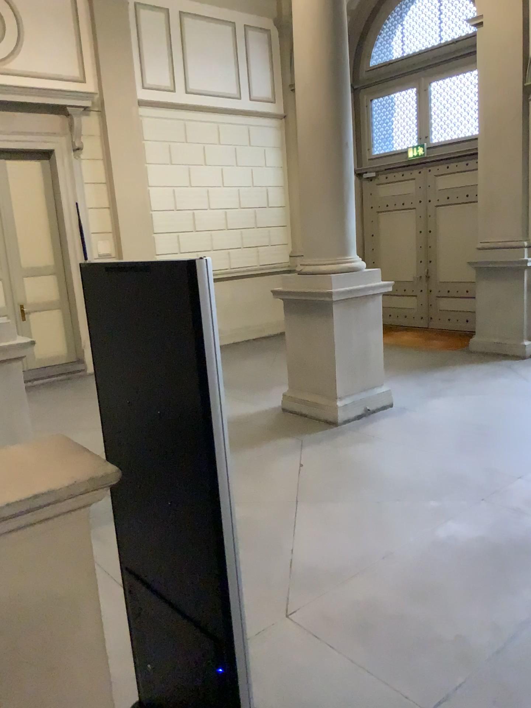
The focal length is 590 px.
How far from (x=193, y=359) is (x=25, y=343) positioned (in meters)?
2.71

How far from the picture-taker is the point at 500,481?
421 cm

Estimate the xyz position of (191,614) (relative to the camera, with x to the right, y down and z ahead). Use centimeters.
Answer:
(-24, 83, 187)

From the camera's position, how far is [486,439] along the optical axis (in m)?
4.95

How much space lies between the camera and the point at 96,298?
1.97m

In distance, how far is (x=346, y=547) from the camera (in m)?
3.49

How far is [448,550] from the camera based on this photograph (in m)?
3.39

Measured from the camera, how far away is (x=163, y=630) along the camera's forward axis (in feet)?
6.72

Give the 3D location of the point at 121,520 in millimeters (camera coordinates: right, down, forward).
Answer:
(-525, 608, 2129)

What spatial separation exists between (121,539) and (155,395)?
70 cm

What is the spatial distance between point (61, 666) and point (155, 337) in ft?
3.04

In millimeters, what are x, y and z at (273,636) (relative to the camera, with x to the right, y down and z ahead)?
(34, 1340, 2773)

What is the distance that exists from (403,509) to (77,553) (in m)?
2.79

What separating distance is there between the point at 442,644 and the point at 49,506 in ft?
6.59

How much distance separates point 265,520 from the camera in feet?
12.8

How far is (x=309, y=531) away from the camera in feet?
12.2

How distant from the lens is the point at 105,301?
194 cm
